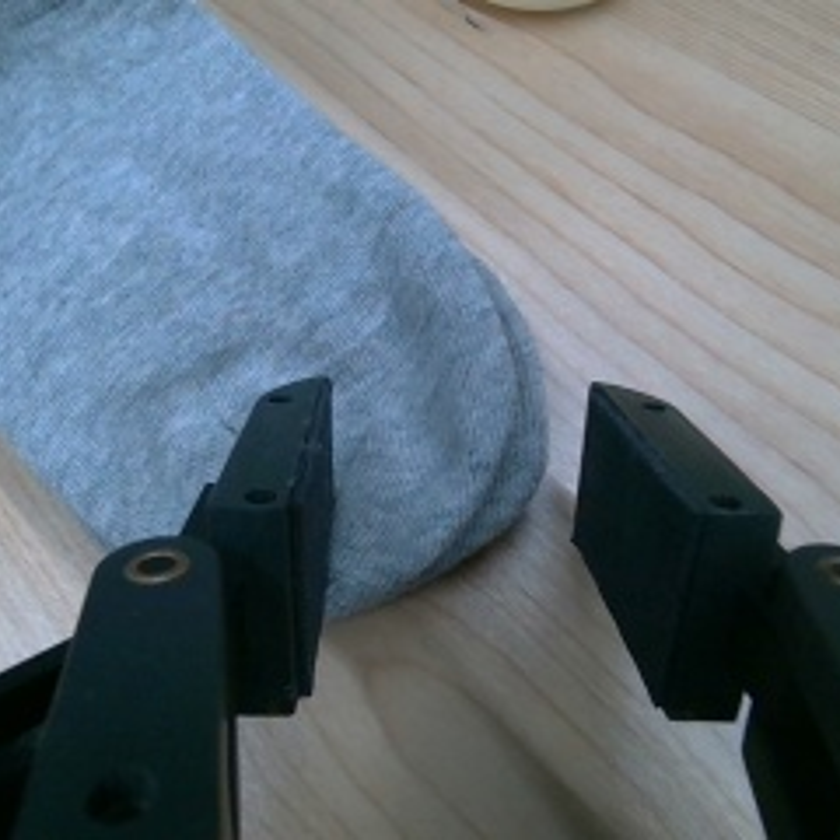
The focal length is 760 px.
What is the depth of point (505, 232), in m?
0.137
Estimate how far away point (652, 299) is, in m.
0.129
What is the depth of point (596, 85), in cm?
15.3
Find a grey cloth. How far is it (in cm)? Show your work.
Pixel: (138, 250)
Opposite edges: (4, 433), (338, 134)
Apparent span = √((338 − 4)² + (433 − 134)²) = 448 px
Real span ≈ 6.7 cm
Distance from the camera = focal length × real span / apparent span = 760 × 6.7 / 448 = 11.4 cm
